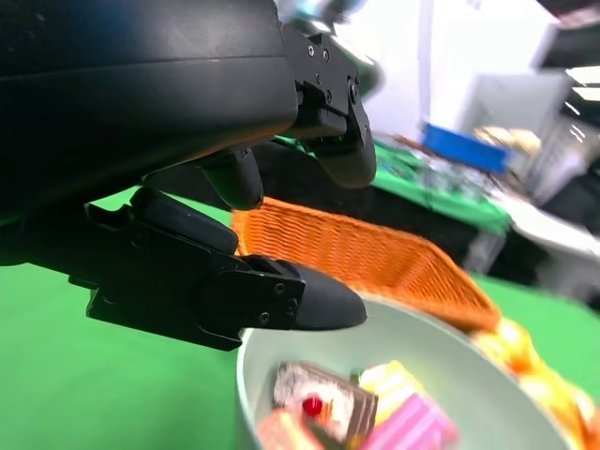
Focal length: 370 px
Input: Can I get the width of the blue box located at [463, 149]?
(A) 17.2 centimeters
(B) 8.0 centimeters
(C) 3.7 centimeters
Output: (B) 8.0 centimeters
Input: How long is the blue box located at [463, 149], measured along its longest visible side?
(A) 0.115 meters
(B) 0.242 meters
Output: (B) 0.242 meters
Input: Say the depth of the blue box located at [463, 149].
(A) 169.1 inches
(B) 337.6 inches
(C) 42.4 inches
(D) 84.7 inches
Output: (C) 42.4 inches
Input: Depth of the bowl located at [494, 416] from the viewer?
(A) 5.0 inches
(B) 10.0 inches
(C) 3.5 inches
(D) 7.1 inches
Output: (B) 10.0 inches
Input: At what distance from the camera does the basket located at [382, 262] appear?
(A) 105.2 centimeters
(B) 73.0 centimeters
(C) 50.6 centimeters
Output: (C) 50.6 centimeters
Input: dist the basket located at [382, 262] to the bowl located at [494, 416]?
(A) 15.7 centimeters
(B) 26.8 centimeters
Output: (B) 26.8 centimeters
